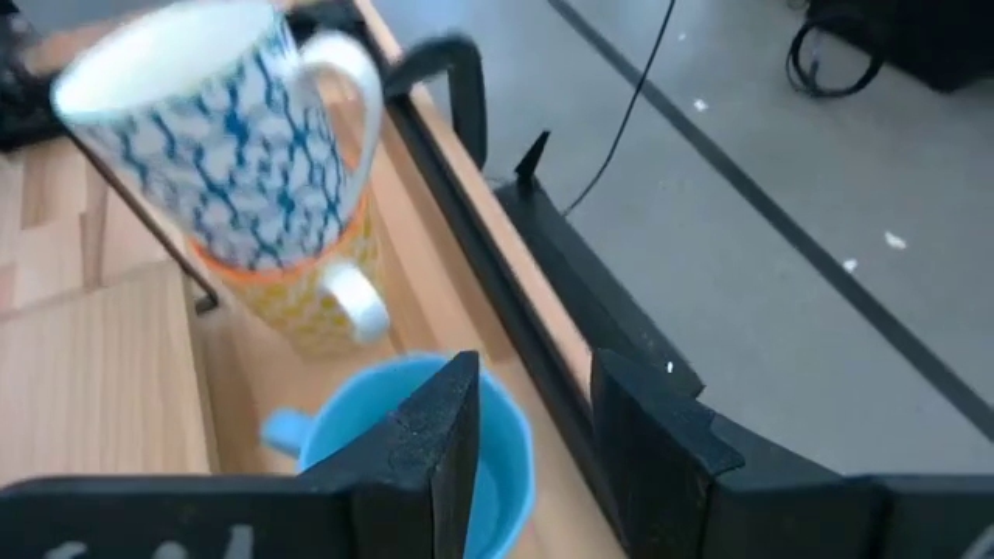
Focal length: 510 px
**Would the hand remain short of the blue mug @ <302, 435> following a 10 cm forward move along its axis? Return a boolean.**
false

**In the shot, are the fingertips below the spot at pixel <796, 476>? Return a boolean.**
False.

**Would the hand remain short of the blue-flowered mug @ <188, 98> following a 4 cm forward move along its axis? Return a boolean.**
true

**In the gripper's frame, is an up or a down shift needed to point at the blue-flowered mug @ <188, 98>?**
In the gripper frame, pointing straight at the blue-flowered mug @ <188, 98> requires the gripper to move up.

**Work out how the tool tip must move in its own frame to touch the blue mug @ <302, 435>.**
The fingertips will meet the blue mug @ <302, 435> after a gripper-frame move of 9.0 cm left, 7.8 cm down and 7.8 cm forward.

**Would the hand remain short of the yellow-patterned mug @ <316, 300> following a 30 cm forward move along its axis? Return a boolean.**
false

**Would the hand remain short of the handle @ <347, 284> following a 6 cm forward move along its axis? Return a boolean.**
true

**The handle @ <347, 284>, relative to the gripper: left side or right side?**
The answer is left.

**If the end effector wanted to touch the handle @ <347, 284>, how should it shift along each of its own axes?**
Using the gripper's own axes, the move from the fingertips to the handle @ <347, 284> is 7.8 cm left, 2.8 cm down and 12.3 cm forward.

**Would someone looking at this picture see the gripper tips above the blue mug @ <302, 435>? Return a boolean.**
True.

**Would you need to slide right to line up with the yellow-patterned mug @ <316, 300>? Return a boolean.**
false

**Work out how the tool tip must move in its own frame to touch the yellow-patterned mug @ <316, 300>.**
You'd move 9.7 cm left, 4.0 cm down and 13.2 cm forward.

